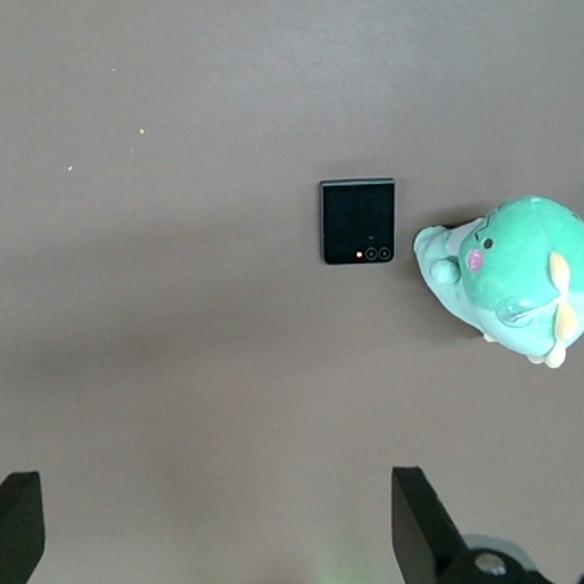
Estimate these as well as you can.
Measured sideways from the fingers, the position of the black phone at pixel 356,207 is eleven centimetres to the right.
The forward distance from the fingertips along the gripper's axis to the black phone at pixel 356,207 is forty-three centimetres.
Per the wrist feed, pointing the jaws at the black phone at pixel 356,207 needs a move up.
